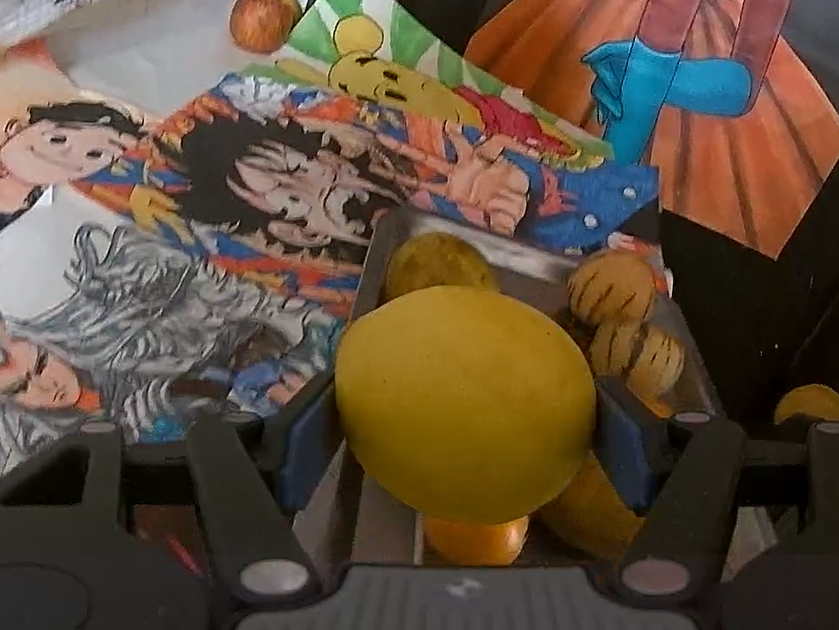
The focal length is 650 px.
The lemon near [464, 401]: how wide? about 52 mm
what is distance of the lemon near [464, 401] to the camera about 123 mm
